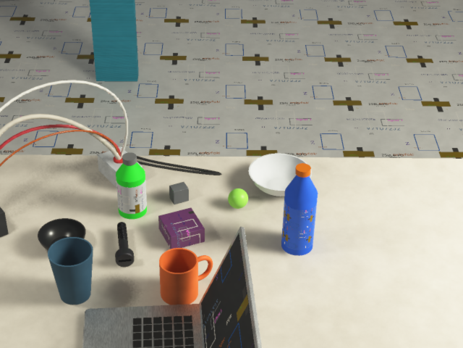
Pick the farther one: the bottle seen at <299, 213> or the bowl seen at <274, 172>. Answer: The bowl
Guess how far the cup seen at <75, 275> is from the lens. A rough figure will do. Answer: About 1.6 m
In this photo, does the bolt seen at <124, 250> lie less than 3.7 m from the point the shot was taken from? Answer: Yes
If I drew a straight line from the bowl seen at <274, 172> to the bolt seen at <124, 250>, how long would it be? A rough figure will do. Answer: About 0.4 m
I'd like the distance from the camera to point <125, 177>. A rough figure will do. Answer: About 1.8 m
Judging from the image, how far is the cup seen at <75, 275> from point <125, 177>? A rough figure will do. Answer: About 0.3 m
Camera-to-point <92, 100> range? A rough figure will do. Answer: About 3.6 m
